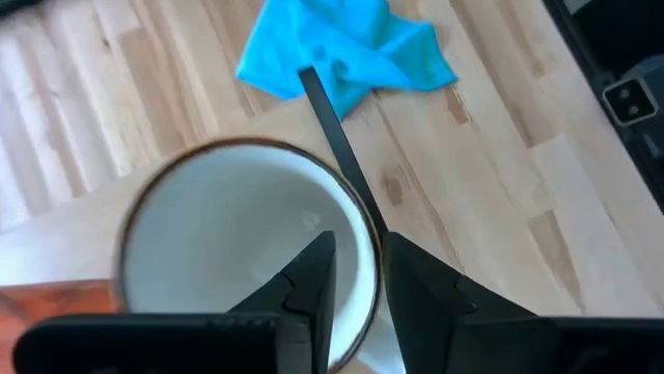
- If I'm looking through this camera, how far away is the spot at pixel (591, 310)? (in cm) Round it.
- 36 centimetres
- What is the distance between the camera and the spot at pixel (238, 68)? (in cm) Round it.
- 40 centimetres
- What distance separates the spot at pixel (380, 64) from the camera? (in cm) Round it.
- 37 centimetres
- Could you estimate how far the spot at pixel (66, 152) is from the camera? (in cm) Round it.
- 41 centimetres
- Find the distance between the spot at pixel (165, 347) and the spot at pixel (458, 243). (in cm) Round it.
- 37 centimetres
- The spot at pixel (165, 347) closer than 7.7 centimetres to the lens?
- yes
